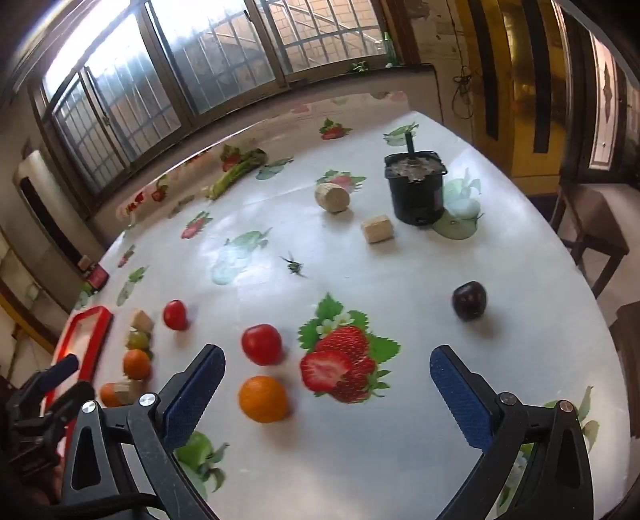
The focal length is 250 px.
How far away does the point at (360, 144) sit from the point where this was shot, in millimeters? 459 mm
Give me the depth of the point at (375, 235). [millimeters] 243 mm
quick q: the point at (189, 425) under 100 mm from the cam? yes
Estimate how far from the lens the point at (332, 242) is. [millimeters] 269 mm
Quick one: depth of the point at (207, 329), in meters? 0.239 m
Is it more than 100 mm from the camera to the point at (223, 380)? yes
